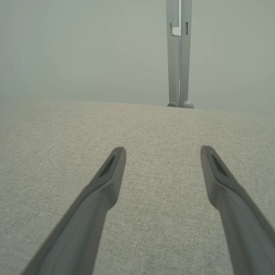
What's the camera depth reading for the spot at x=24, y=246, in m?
Around 0.184 m
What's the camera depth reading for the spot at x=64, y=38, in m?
Around 0.686 m
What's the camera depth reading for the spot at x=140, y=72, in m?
Around 0.659 m
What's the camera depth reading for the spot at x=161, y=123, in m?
Around 0.330 m
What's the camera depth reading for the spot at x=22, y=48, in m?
Around 0.772 m
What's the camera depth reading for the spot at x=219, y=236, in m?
Around 0.164 m
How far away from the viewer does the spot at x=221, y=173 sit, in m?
Around 0.084 m
